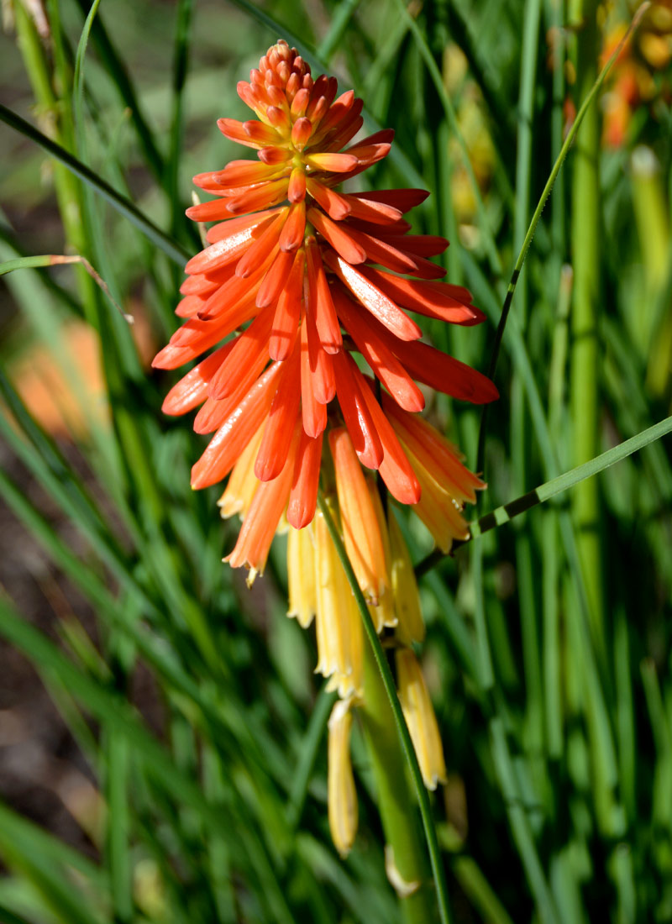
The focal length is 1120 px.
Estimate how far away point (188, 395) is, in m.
0.21
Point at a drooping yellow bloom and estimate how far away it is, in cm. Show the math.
Location: (336, 616)
Edge pixels: (319, 511), (347, 694)
Span in the image = √((347 − 319)² + (694 − 511)²) = 185 px
Real span ≈ 3.6 cm
Depth = focal length × real span / span in the image = 1120 × 3.6 / 185 = 21.8 cm
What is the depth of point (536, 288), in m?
0.28
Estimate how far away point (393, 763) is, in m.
0.23
